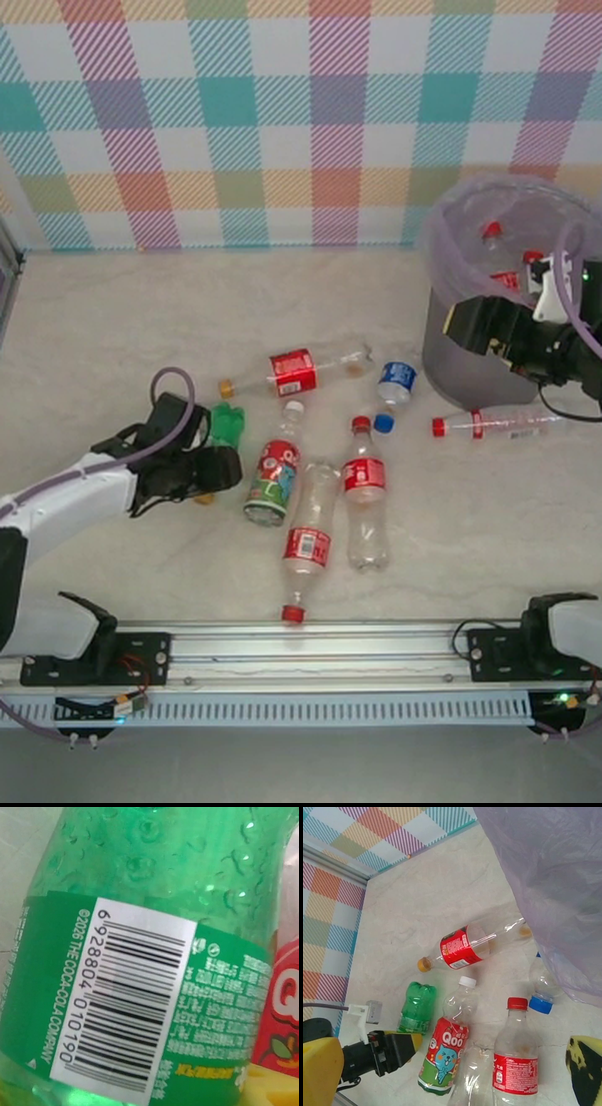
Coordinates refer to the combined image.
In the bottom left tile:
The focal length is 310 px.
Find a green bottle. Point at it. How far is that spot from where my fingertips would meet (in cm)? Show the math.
Where the fingertips would meet: pixel (117, 1075), depth ≈ 9.3 cm
Green bottle: pixel (167, 887), depth ≈ 5.3 cm
Ahead = object depth − fingertip depth = 5.3 − 9.3 = -4.0 cm
Right of the fingertips ≈ 0.8 cm
Down from the fingertips ≈ -4.7 cm
Total distance = √(ahead² + right² + down²) = √((-4.0)² + 0.8² + (-4.7)²) = 6.2 cm
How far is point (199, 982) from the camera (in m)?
0.053
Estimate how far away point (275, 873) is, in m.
0.064
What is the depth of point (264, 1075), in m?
0.077
